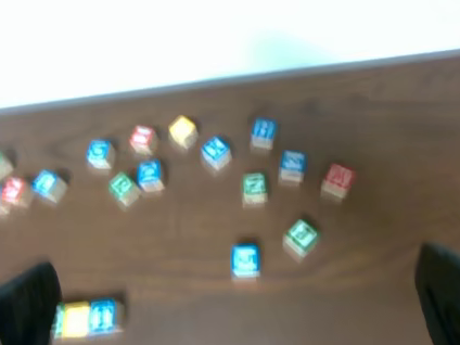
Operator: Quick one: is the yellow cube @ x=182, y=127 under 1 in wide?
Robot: no
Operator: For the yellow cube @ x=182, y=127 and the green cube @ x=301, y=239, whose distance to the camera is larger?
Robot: The yellow cube is the farther one.
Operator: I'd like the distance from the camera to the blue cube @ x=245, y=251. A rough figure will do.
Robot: It's 17 in away.
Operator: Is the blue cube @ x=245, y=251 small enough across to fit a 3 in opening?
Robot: yes
